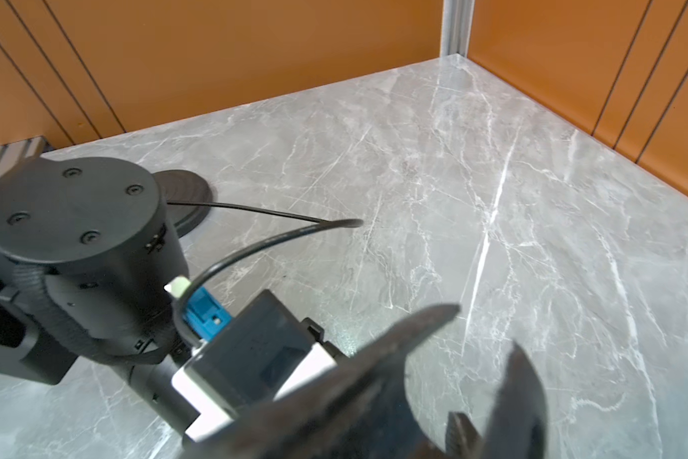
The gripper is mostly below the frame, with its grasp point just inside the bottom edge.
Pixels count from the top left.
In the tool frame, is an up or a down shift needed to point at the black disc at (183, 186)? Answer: down
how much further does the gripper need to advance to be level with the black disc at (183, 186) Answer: approximately 31.0 cm
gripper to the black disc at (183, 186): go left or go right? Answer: left
